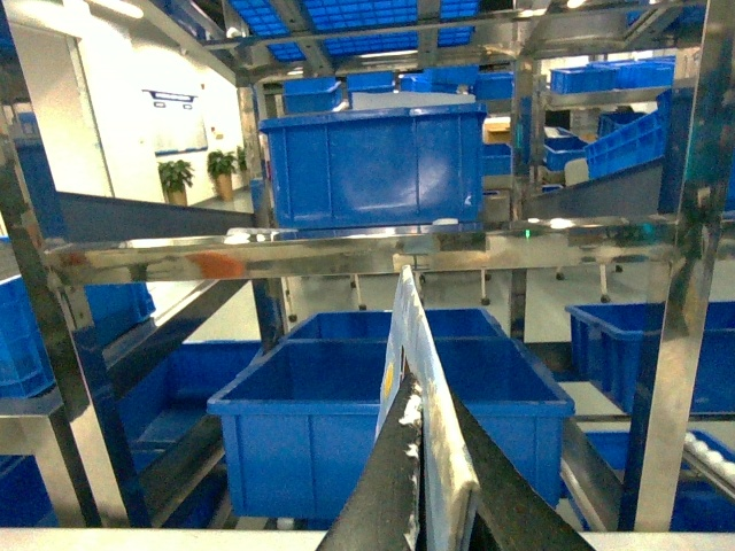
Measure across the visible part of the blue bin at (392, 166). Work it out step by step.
Actual size ≈ 32.3 cm
Edge pixels: (272, 173), (480, 162)
Size in the image = √((480 − 272)² + (173 − 162)²) = 208 px
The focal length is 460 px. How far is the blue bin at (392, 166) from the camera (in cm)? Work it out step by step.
Distance = focal length × actual size / size in the image = 460 × 32.3 / 208 = 71.4 cm
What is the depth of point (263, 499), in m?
0.630
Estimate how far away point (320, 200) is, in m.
0.736
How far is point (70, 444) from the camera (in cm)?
57.1
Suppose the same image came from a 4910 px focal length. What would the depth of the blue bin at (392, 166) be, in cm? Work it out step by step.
Distance = focal length × actual size / size in the image = 4910 × 32.3 / 208 = 762.5 cm
